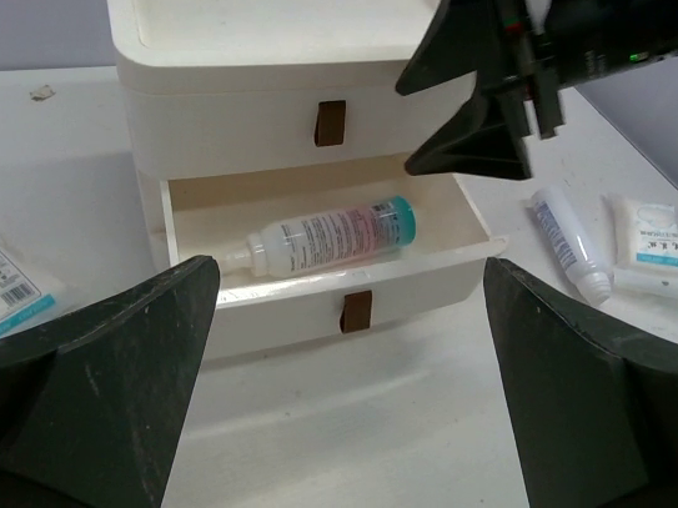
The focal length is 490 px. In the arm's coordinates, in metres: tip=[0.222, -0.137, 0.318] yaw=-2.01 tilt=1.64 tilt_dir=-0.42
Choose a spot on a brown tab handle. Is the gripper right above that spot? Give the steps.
Brown tab handle: at (332, 121)
Going straight down, the gripper lands at: (265, 507)
Error right in the picture ≈ 0.001 m
Error up in the picture ≈ 0.204 m
Picture right, in the arm's axes = (cos(yaw), sin(yaw)) = (cos(-2.01), sin(-2.01)) = (-0.425, -0.905)
Picture up, in the arm's axes = (-sin(yaw), cos(yaw)) = (0.905, -0.425)
Move = error right · picture right + error up · picture up = 0.001 · (-0.425, -0.905) + 0.204 · (0.905, -0.425) = (0.184, -0.088) m
Target = tip + move = (0.222, -0.137) + (0.184, -0.088) = (0.406, -0.225) m
Length of the move = √(0.184² + (-0.088)²) = 0.204 m
Lined up (within 0.02 m)? 0.204 ≥ 0.02, so no
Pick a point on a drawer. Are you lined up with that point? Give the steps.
Drawer: at (426, 283)
Going straight down, the gripper lands at: (265, 507)
Error right in the picture ≈ 0.092 m
Error up in the picture ≈ 0.127 m
Picture right, in the arm's axes = (cos(yaw), sin(yaw)) = (cos(-2.01), sin(-2.01)) = (-0.425, -0.905)
Picture up, in the arm's axes = (-sin(yaw), cos(yaw)) = (0.905, -0.425)
Move = error right · picture right + error up · picture up = 0.092 · (-0.425, -0.905) + 0.127 · (0.905, -0.425) = (0.076, -0.137) m
Target = tip + move = (0.222, -0.137) + (0.076, -0.137) = (0.298, -0.274) m
Length of the move = √(0.076² + (-0.137)²) = 0.157 m
Lined up (within 0.02 m)? 0.157 ≥ 0.02, so no
